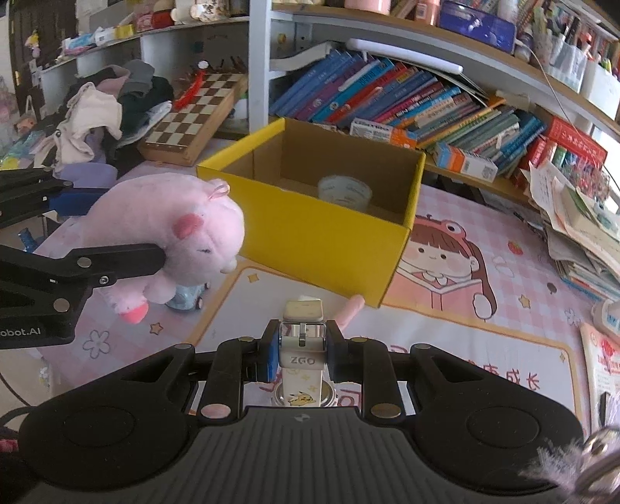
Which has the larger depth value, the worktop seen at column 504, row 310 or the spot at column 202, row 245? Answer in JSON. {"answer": "worktop seen at column 504, row 310"}
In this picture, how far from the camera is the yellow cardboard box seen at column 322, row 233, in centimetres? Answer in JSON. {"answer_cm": 28.8}
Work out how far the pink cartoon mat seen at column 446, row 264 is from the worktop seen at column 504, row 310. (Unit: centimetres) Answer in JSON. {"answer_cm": 11.5}
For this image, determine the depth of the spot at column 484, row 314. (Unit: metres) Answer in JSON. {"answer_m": 0.327}
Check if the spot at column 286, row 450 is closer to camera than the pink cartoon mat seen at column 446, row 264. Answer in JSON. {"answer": true}
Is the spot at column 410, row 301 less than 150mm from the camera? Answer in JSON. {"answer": false}
